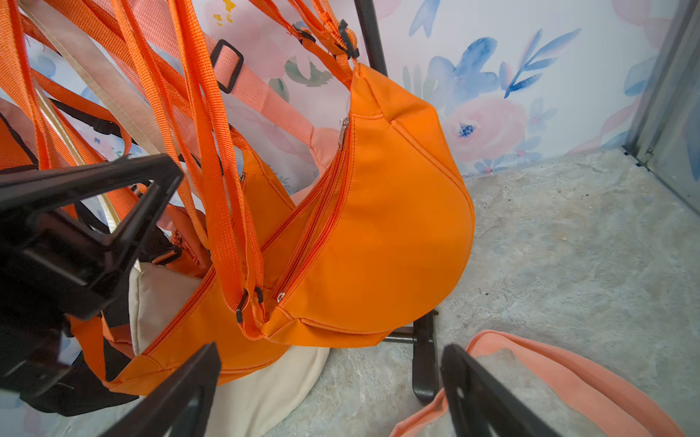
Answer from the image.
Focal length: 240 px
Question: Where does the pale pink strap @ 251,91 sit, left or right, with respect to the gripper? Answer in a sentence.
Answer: With respect to the fingers, the pale pink strap @ 251,91 is located on the left.

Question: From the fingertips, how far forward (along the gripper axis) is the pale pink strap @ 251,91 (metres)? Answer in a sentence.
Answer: The gripper's remaining advance to be level with the pale pink strap @ 251,91 is 0.242 m.

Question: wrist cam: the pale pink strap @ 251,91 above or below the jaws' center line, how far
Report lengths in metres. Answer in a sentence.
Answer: Relative to where the jaws point in the wrist view, the pale pink strap @ 251,91 is 0.084 m up.

